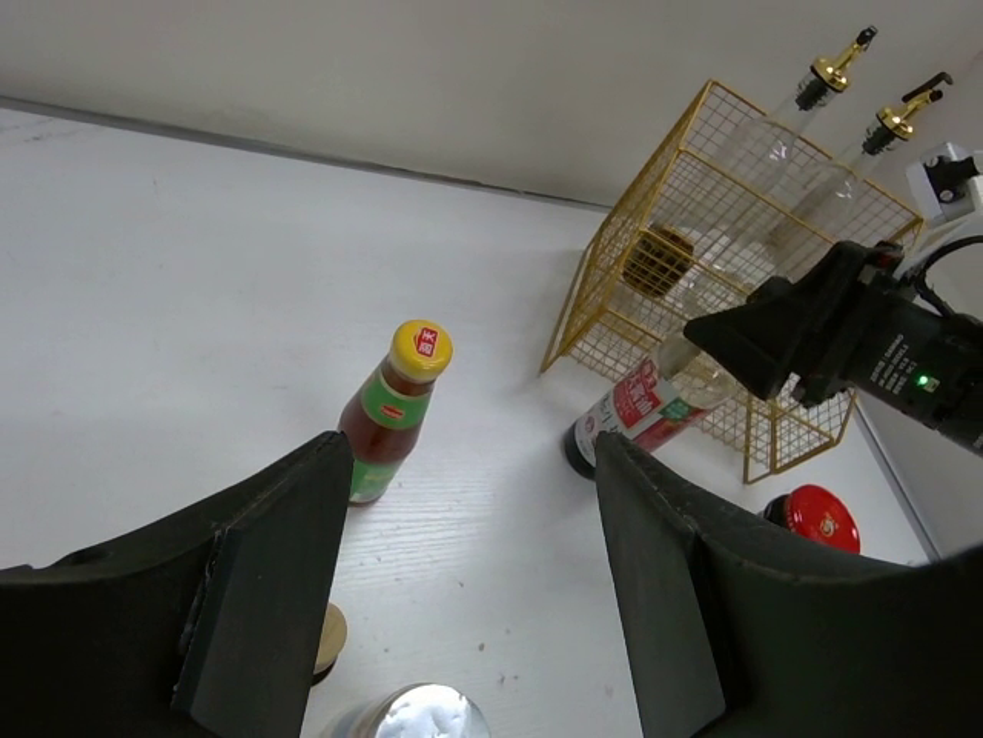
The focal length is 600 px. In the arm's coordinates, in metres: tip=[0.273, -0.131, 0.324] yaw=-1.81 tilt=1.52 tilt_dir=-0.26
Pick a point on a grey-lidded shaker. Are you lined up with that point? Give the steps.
Grey-lidded shaker: pixel (417, 715)
Spot straight below the gripper: (303, 667)
Offset right in the picture ≈ 0.037 m
Offset up in the picture ≈ -0.041 m
Picture right, in the arm's axes = (cos(yaw), sin(yaw)) = (cos(-1.81), sin(-1.81)) = (-0.237, -0.972)
Picture up, in the arm's axes = (-sin(yaw), cos(yaw)) = (0.972, -0.237)
Move = offset right × picture right + offset up × picture up = 0.037 × (-0.237, -0.972) + (-0.041) × (0.972, -0.237) = (-0.049, -0.026) m
Goal = tip + move = (0.273, -0.131) + (-0.049, -0.026) = (0.224, -0.157) m
Distance to move = √((-0.049)² + (-0.026)²) = 0.055 m
Lined up (within 0.02 m)? 0.055 ≥ 0.02, so no
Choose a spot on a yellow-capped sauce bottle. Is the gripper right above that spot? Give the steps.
Yellow-capped sauce bottle: pixel (397, 406)
Spot straight below the gripper: (303, 667)
Offset right in the picture ≈ 0.013 m
Offset up in the picture ≈ 0.115 m
Picture right, in the arm's axes = (cos(yaw), sin(yaw)) = (cos(-1.81), sin(-1.81)) = (-0.237, -0.972)
Picture up, in the arm's axes = (-sin(yaw), cos(yaw)) = (0.972, -0.237)
Move = offset right × picture right + offset up × picture up = 0.013 × (-0.237, -0.972) + 0.115 × (0.972, -0.237) = (0.109, -0.040) m
Goal = tip + move = (0.273, -0.131) + (0.109, -0.040) = (0.382, -0.171) m
Distance to move = √(0.109² + (-0.040)²) = 0.116 m
Lined up (within 0.02 m)? 0.116 ≥ 0.02, so no
